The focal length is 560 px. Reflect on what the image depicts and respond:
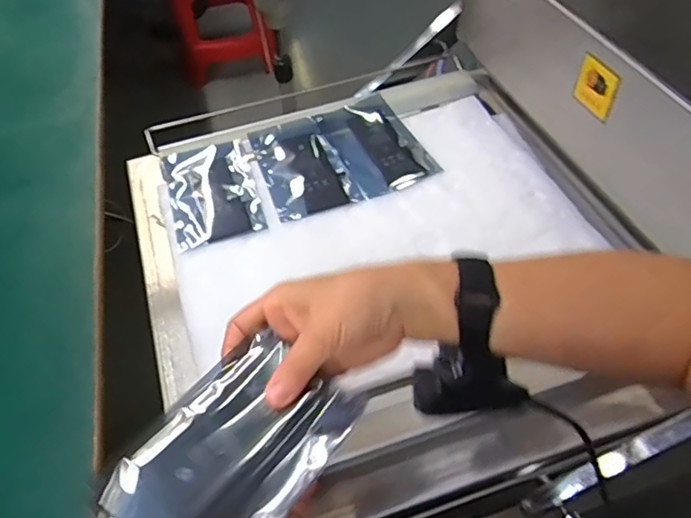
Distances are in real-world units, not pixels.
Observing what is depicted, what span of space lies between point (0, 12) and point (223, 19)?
104.9 cm

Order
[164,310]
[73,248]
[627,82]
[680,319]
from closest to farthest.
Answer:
[680,319] → [627,82] → [164,310] → [73,248]

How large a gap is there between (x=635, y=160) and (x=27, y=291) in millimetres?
615

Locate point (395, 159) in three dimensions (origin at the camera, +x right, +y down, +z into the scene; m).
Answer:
(0.055, -0.114, 0.645)

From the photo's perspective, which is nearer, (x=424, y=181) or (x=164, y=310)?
(x=164, y=310)

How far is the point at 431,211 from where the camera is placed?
1.984 feet

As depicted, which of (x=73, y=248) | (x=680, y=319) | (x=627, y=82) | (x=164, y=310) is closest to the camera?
(x=680, y=319)

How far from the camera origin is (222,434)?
33.6cm

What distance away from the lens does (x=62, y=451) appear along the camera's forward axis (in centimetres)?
56.4

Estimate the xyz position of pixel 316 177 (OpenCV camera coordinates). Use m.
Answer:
(-0.034, -0.092, 0.631)

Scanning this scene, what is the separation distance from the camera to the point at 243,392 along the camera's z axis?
13.90 inches

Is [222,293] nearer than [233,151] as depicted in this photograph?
Yes

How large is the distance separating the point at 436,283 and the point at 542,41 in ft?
1.14

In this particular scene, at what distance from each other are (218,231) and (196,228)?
0.03 meters

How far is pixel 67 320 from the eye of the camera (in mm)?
591

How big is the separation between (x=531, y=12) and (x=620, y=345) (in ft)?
1.22

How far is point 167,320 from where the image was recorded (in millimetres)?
552

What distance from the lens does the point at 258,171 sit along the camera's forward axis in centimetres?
63.4

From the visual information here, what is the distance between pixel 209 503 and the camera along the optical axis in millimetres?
317

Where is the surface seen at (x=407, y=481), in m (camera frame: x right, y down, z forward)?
(0.047, 0.177, 0.461)

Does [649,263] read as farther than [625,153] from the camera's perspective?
No

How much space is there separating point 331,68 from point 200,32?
27.93 inches

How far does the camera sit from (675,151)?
18.35 inches
